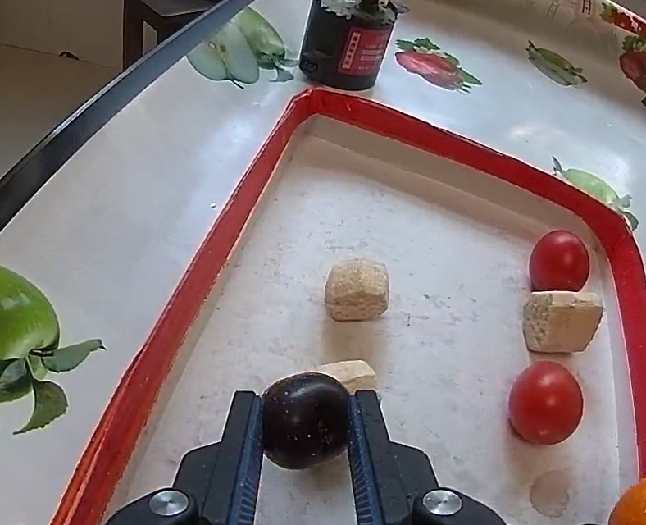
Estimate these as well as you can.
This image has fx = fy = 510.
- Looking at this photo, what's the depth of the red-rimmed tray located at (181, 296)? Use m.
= 0.163
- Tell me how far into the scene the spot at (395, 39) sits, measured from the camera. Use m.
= 0.417
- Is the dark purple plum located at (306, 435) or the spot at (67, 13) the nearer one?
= dark purple plum located at (306, 435)
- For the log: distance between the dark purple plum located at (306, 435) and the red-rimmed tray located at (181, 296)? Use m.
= 0.070
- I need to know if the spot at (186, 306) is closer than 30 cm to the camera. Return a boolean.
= true
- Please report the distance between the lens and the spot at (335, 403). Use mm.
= 121
